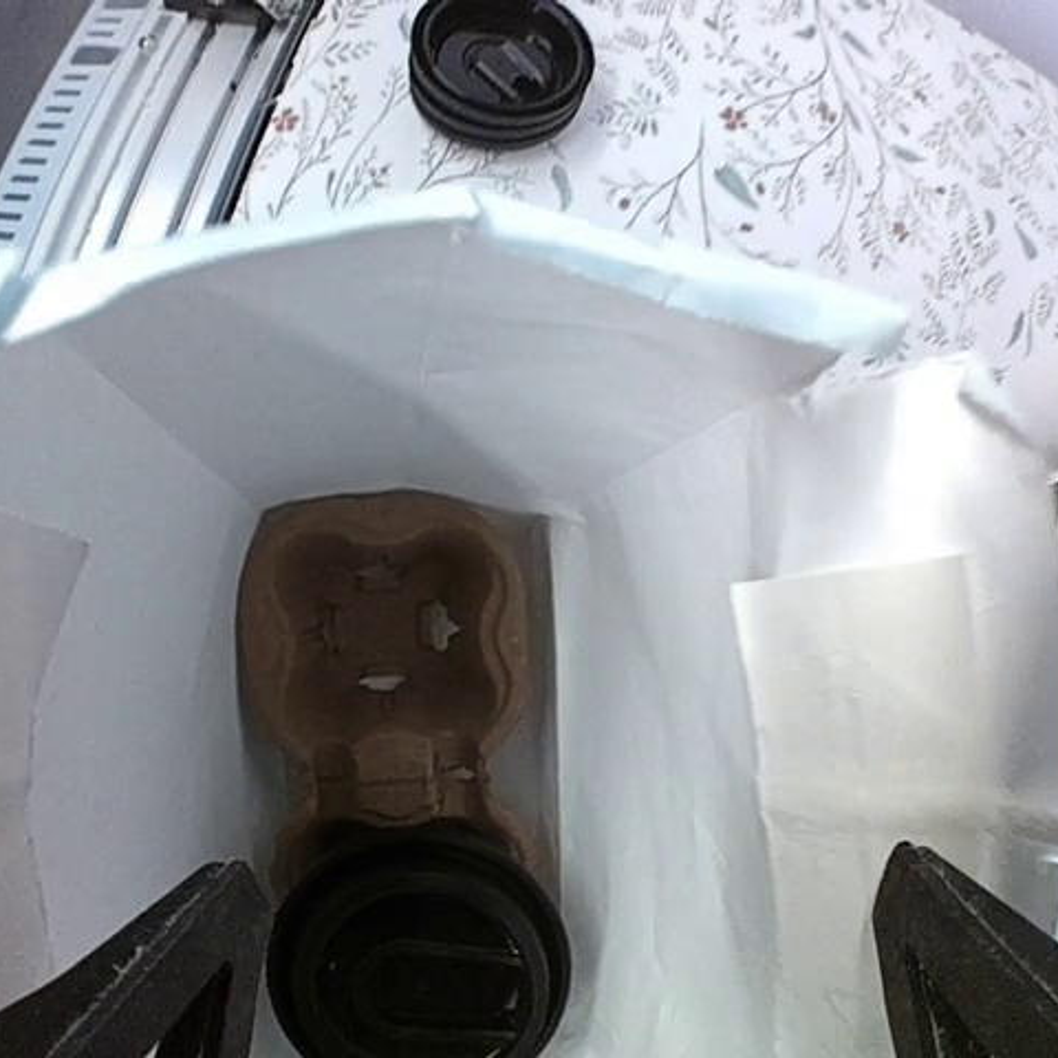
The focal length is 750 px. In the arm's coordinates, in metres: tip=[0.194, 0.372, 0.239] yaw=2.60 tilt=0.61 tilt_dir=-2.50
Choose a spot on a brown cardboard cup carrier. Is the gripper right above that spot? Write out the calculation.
Brown cardboard cup carrier: at (389, 640)
Going straight down, the gripper lands at: (436, 725)
Error right in the picture: about -0.017 m
Error up in the picture: about 0.032 m
Picture right, in the arm's axes = (cos(yaw), sin(yaw)) = (cos(2.60), sin(2.60)) = (-0.857, 0.516)
Picture up, in the arm's axes = (-sin(yaw), cos(yaw)) = (-0.516, -0.857)
Move = error right * picture right + error up * picture up = -0.017 * (-0.857, 0.516) + 0.032 * (-0.516, -0.857) = (-0.002, -0.036) m
Target = tip + move = (0.194, 0.372) + (-0.002, -0.036) = (0.192, 0.336) m
Distance to move = sqrt((-0.002)^2 + (-0.036)^2) = 0.036 m
Lined up (within 0.02 m)? 0.036 >= 0.02, so no
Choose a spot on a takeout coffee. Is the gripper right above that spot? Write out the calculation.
Takeout coffee: at (417, 966)
Going straight down, the gripper lands at: (436, 725)
Error right in the picture: about -0.016 m
Error up in the picture: about -0.055 m
Picture right, in the arm's axes = (cos(yaw), sin(yaw)) = (cos(2.60), sin(2.60)) = (-0.857, 0.516)
Picture up, in the arm's axes = (-sin(yaw), cos(yaw)) = (-0.516, -0.857)
Move = error right * picture right + error up * picture up = -0.016 * (-0.857, 0.516) + (-0.055) * (-0.516, -0.857) = (0.042, 0.039) m
Target = tip + move = (0.194, 0.372) + (0.042, 0.039) = (0.236, 0.411) m
Distance to move = sqrt(0.042^2 + 0.039^2) = 0.057 m
Lined up (within 0.02 m)? 0.057 >= 0.02, so no
